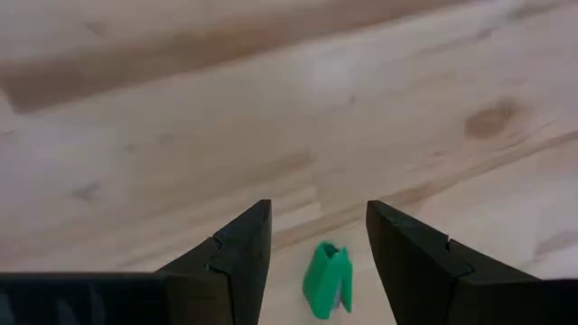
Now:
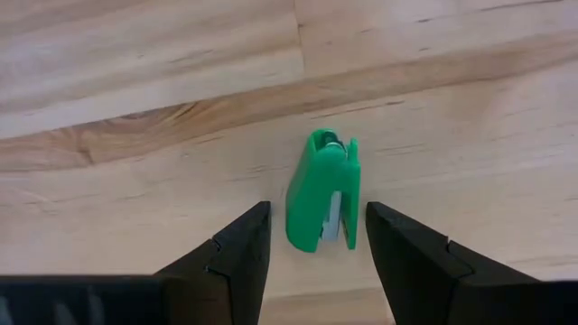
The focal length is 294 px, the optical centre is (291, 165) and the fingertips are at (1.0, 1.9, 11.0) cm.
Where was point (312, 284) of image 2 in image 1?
out of view
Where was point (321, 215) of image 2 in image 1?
[332, 293]
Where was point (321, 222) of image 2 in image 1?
[332, 298]
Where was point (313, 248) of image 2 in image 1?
[327, 315]
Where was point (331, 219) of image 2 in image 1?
[337, 295]
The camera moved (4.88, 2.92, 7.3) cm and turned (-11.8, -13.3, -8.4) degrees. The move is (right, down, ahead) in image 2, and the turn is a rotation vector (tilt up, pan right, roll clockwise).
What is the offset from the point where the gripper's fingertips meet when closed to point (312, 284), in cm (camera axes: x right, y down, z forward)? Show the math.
Same point in image 1: out of view, so can't triangulate
Depth ≈ 13.1 cm
Right of the camera = (x − centre x) × depth ÷ focal length = (312 − 291) × 13.1 ÷ 294 = 0.9 cm
Down from the camera = (y − centre y) × depth ÷ focal length = (284 − 165) × 13.1 ÷ 294 = 5.3 cm
Offset = (right, down, depth) − fingertips = (0.9, 5.3, 13.1) − (1.0, 1.9, 11.0) = (-0.1, 3.4, 2.1) cm
Would the fingertips close on that exact spot? no
